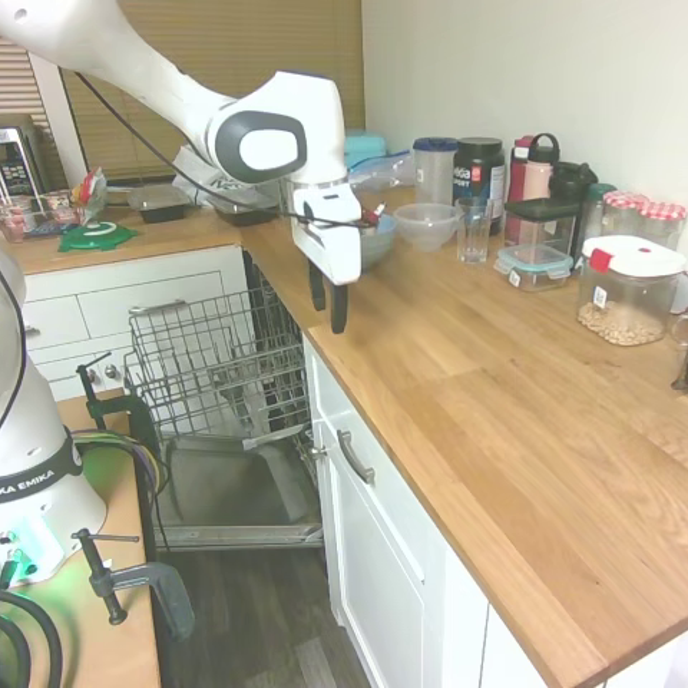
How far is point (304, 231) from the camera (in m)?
0.83
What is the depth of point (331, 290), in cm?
79.7
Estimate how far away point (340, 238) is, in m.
0.72
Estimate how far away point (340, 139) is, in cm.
72.9
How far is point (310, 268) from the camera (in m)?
0.87
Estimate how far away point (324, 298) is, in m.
0.90
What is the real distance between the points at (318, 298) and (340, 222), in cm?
19.7
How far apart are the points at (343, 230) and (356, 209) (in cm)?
3.1
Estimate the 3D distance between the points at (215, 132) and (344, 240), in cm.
19.6
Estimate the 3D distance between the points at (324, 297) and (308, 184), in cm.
21.8
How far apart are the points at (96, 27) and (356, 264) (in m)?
0.37
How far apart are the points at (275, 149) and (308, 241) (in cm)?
16.9
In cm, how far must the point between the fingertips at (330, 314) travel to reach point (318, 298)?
4.2
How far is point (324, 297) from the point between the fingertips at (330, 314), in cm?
4.3
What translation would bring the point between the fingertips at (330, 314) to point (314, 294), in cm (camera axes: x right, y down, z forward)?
-2.8, -3.3, 1.7
